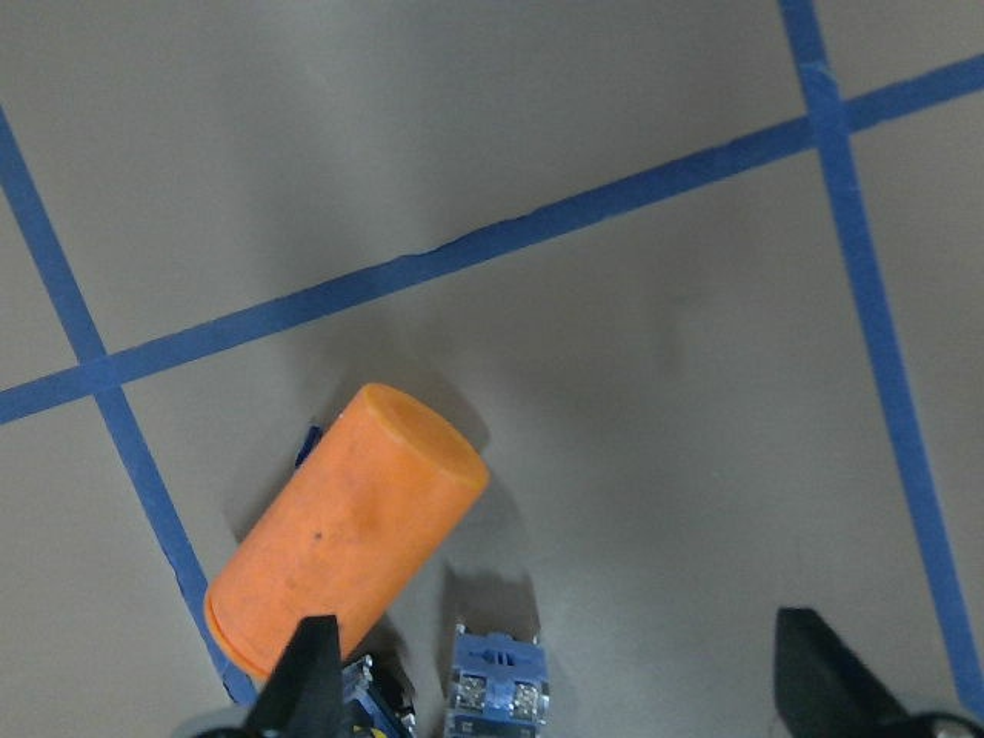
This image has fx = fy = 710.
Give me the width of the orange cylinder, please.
Close to 1.6 inches.
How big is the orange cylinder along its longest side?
Looks like 3.3 inches.
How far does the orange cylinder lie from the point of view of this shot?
7.0 inches from the camera.
